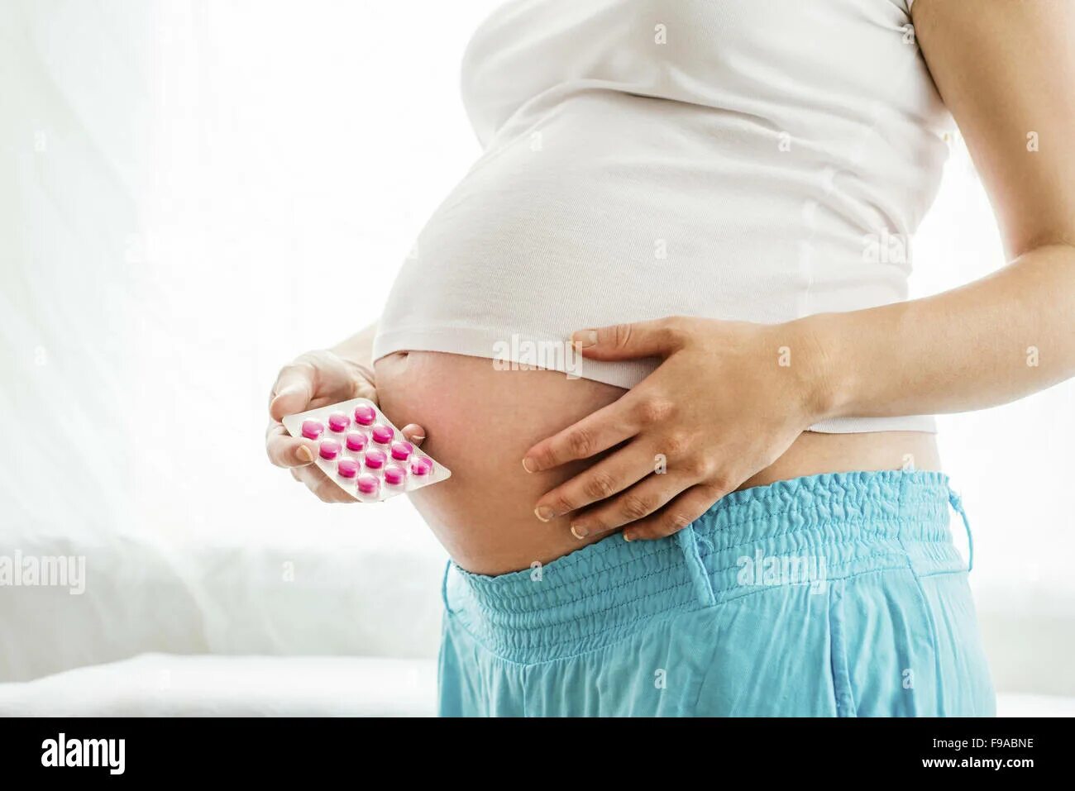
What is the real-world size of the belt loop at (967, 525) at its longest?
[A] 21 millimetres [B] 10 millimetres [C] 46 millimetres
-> C
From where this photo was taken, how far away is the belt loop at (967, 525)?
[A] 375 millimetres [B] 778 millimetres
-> B
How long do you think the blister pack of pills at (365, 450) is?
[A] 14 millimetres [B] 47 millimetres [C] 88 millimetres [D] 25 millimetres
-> C
